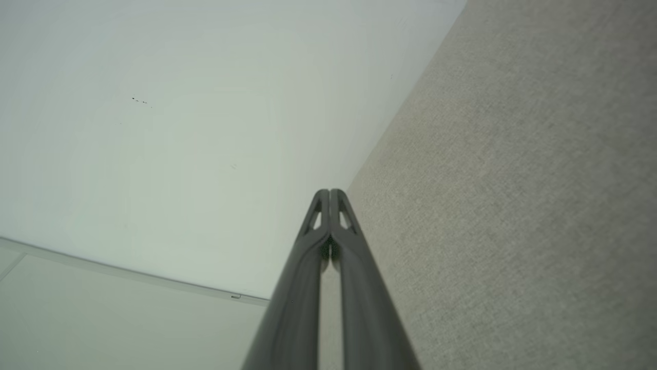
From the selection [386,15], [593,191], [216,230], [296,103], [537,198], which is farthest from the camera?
[216,230]

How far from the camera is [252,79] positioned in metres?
0.532

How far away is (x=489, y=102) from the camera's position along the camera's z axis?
21.3cm

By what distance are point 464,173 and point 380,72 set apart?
41.6 centimetres

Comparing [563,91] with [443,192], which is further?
[443,192]

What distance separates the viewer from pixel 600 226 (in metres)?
0.118

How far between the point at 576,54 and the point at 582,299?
15.2cm

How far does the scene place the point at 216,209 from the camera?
727 mm

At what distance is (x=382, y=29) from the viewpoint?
508 mm

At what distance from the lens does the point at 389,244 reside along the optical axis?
0.905ft

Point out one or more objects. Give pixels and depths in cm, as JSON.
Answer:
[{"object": "pale wall", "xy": [179, 128], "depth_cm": 57.5}]

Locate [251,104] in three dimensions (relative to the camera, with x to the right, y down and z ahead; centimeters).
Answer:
(-17.0, -17.6, 56.6)

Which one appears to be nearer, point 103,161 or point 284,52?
point 284,52

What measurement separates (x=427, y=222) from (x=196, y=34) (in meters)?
0.520

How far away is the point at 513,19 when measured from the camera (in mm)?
221

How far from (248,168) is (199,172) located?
12.6cm

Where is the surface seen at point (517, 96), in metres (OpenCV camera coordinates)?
(0.146, -0.065, 0.188)

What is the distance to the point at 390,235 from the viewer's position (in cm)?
28.1
